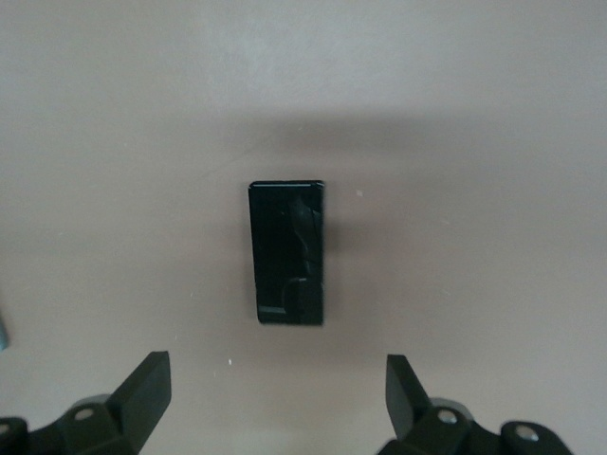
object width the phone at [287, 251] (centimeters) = 7.0
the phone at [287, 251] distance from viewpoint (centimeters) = 36.5
